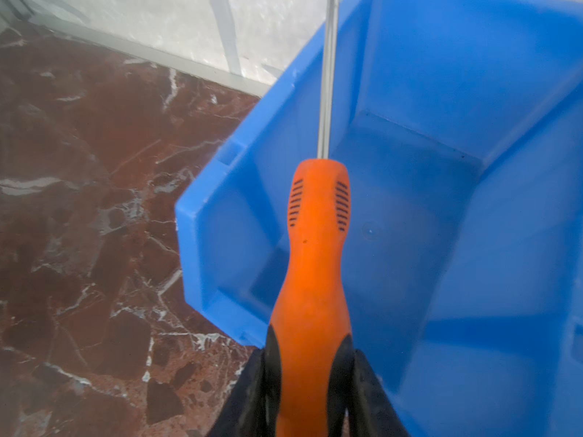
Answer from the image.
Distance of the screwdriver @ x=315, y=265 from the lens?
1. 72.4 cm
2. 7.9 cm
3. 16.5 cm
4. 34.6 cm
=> 2
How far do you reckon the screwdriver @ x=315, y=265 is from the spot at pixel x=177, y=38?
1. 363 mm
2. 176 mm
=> 1
